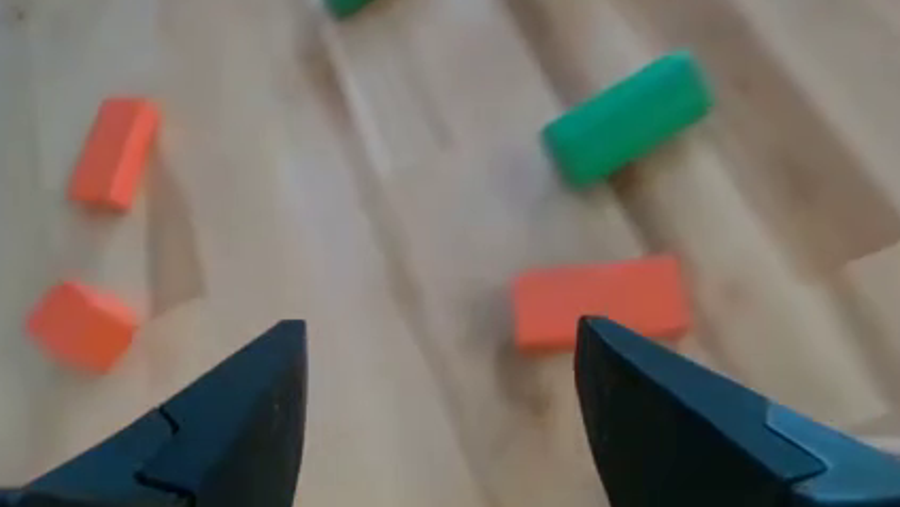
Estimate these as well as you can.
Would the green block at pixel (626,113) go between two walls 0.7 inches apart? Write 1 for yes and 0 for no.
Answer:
0
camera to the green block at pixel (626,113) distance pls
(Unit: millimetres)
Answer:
Relative to the camera, the green block at pixel (626,113) sits at a depth of 271 millimetres.
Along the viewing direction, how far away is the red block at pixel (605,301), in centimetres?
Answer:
The red block at pixel (605,301) sits 25.6 centimetres from the camera.
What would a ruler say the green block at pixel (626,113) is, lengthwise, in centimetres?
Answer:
The real-world length of the green block at pixel (626,113) comes to approximately 6.8 centimetres.
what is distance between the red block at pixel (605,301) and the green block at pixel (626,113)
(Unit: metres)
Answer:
The segment joining the red block at pixel (605,301) and the green block at pixel (626,113) has a length of 0.075 metres.
